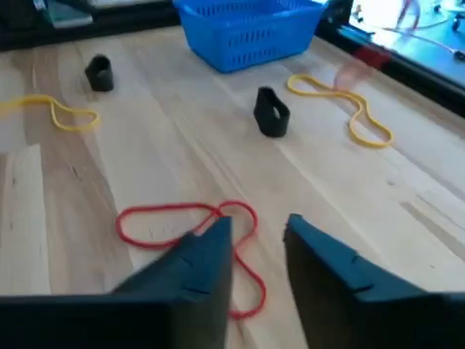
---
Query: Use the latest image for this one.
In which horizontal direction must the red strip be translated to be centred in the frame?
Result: right
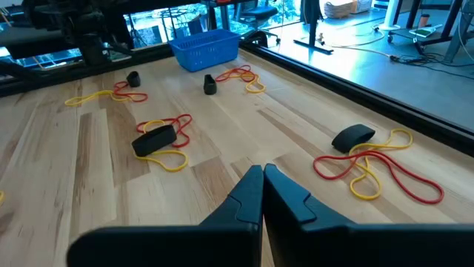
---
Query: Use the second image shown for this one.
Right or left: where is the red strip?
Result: right
